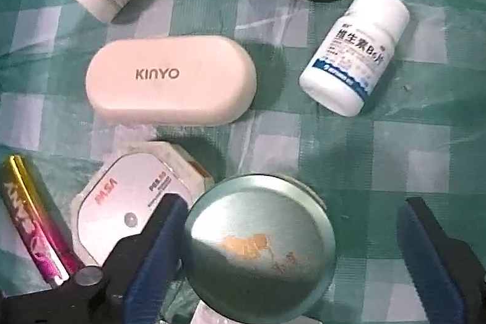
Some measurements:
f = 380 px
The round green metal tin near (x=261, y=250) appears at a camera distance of 97mm.
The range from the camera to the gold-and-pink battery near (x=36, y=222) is 152mm.
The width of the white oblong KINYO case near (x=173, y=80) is 36mm.
